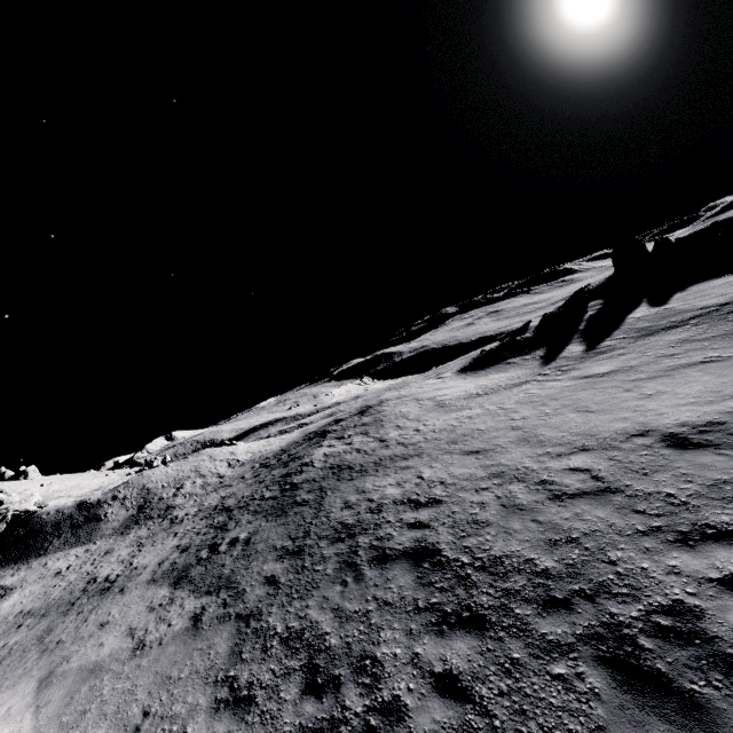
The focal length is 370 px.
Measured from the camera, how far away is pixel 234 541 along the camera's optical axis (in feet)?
43.2

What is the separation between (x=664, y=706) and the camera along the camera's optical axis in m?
3.99

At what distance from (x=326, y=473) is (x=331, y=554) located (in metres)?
6.39

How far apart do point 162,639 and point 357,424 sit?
14.6 m

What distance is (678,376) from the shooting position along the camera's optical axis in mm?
12406

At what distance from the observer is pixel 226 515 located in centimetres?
1712

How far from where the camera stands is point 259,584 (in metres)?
9.54

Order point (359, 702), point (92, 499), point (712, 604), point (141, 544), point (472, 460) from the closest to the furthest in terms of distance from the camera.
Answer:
point (712, 604) < point (359, 702) < point (472, 460) < point (141, 544) < point (92, 499)

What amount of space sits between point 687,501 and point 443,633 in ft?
16.4

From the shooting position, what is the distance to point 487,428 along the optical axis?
1403 cm

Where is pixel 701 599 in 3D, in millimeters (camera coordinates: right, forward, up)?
(4460, 4879, -3103)

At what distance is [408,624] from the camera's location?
21.0 ft

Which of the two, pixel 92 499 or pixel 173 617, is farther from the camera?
pixel 92 499

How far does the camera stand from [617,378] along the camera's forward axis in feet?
47.8

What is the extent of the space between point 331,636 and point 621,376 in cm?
1419

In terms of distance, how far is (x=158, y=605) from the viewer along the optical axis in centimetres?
1085

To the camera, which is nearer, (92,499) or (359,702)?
(359,702)

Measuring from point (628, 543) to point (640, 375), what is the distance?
33.4 ft

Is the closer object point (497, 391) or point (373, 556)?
point (373, 556)

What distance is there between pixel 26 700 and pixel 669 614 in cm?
1332

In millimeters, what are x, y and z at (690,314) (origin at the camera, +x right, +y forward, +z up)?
(17739, 20094, 2857)

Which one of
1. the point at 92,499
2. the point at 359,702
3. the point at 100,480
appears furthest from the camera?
the point at 100,480

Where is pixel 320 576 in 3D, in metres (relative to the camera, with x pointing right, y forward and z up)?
(-1.11, 8.78, -5.04)
